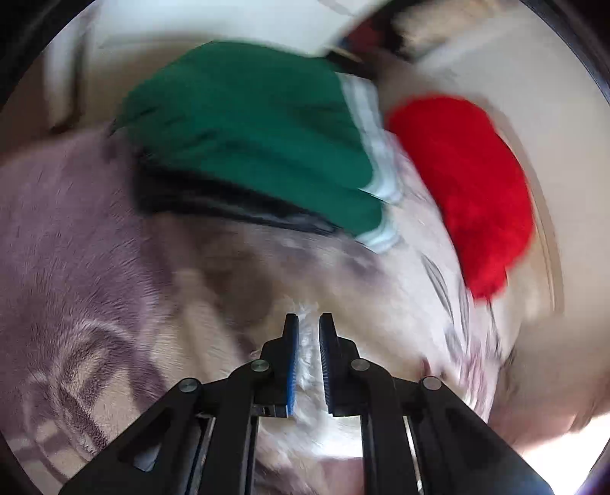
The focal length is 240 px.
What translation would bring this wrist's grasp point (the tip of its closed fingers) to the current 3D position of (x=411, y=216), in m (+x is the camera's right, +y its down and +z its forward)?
(0.249, -0.130, 0.371)

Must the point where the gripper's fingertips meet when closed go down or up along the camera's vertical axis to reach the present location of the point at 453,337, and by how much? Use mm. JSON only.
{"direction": "down", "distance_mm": 168}

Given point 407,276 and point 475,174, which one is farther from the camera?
point 475,174

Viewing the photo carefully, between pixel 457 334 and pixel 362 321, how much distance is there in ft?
1.400

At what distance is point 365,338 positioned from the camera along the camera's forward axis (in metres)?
0.275

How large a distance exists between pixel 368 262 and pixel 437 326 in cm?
25.2

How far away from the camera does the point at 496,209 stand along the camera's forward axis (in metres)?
0.609

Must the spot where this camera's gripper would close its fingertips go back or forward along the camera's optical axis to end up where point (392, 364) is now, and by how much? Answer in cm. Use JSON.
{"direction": "forward", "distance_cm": 16.4}

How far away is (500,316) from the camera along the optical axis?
0.832 meters

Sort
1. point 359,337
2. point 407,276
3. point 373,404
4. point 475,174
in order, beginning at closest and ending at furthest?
point 373,404 < point 359,337 < point 407,276 < point 475,174

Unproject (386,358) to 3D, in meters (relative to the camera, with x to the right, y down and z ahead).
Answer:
(0.112, 0.140, 0.289)

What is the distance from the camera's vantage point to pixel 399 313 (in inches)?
13.35

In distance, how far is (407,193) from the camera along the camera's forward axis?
21.16 inches

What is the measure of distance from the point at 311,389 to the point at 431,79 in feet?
5.435

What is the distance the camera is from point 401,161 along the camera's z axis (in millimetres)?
613

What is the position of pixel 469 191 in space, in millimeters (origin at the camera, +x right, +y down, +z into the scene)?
(549, -220, 618)

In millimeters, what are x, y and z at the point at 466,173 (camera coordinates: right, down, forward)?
(547, -285, 620)

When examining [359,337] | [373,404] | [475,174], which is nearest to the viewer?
[373,404]

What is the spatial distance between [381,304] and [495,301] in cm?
94.8

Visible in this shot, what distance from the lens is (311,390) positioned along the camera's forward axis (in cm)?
19.8

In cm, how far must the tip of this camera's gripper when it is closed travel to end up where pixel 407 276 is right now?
32.0

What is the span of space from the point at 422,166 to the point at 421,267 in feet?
1.383

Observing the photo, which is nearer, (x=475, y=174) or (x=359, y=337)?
(x=359, y=337)

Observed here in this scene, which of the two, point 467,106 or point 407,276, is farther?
point 467,106

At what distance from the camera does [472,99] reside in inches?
34.22

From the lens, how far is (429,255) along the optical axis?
500mm

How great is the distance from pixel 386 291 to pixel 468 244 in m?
0.522
